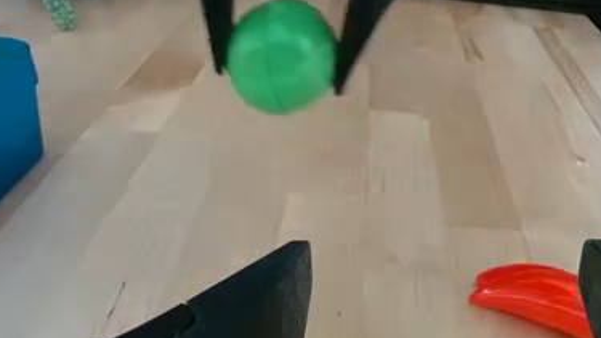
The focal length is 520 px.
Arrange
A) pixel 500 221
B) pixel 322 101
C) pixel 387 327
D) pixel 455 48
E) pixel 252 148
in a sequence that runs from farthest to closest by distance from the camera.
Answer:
pixel 455 48 > pixel 322 101 > pixel 252 148 > pixel 500 221 > pixel 387 327

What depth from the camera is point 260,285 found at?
0.285 feet

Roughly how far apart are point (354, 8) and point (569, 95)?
1.012 ft

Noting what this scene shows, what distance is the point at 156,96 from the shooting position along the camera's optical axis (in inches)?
15.89

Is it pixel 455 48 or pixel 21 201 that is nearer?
pixel 21 201

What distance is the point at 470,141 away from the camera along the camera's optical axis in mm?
366

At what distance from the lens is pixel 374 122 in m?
0.383

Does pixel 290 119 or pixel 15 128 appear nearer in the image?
pixel 15 128

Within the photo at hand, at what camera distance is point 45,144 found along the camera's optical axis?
1.146 feet

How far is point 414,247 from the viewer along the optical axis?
277mm

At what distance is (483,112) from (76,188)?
0.289 metres

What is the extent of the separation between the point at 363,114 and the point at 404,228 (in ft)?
0.416

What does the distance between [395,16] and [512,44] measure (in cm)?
13.2

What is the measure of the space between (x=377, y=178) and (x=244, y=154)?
3.43 inches

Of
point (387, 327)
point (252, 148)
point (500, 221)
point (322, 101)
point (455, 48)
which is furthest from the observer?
point (455, 48)

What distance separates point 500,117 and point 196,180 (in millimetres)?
235

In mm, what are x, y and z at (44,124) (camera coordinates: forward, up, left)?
(368, 29, 163)

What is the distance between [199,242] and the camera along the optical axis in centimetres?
27.9

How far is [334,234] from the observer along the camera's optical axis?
285mm

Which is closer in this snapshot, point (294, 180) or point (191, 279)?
point (191, 279)

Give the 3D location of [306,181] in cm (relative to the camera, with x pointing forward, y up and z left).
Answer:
(32.3, -0.8, -0.5)

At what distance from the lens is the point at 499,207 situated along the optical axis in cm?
30.4

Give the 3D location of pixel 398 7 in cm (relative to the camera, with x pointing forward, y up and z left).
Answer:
(59.5, 18.8, -11.4)
